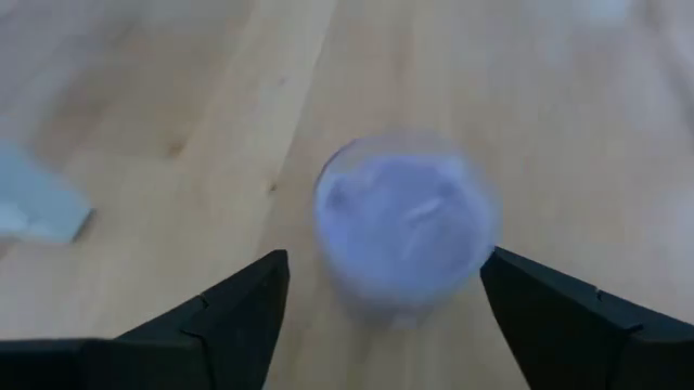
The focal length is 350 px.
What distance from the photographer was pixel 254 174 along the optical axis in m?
0.156

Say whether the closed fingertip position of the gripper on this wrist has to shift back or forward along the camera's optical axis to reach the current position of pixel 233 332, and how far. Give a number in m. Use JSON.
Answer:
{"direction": "back", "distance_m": 0.040}

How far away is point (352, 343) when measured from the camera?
12.2 centimetres

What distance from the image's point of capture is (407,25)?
0.215 meters

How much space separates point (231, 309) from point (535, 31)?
237 mm

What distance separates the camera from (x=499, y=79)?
192 mm

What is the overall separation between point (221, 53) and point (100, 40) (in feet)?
0.242

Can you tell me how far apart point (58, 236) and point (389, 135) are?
143 mm

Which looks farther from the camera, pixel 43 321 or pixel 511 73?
pixel 511 73

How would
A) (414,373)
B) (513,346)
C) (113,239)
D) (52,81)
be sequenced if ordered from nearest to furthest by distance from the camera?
(513,346) → (414,373) → (113,239) → (52,81)

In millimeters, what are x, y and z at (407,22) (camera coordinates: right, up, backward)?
(36, 110, -217)

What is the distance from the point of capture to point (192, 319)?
0.064m

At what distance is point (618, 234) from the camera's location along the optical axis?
0.477 ft

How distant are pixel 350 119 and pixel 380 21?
8.5cm

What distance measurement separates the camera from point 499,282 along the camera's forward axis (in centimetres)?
9.5

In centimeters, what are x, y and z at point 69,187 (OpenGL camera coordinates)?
(-12.1, 0.5, -15.0)

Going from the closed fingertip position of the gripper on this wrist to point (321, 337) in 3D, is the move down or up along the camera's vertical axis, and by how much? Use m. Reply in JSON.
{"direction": "down", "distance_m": 0.030}

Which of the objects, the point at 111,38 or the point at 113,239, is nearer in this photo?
the point at 113,239

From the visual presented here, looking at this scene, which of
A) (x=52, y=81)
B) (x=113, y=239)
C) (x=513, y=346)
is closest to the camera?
(x=513, y=346)

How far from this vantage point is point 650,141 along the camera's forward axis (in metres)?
0.172

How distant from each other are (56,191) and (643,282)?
0.231 meters

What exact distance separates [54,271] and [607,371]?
17.3 cm

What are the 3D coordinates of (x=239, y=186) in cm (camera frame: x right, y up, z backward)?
(-4.8, 0.5, -15.3)

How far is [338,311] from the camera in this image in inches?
5.02

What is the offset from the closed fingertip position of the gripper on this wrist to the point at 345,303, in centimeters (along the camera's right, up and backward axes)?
(-1.2, -2.0, -1.9)

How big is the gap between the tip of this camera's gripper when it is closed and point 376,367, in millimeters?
39
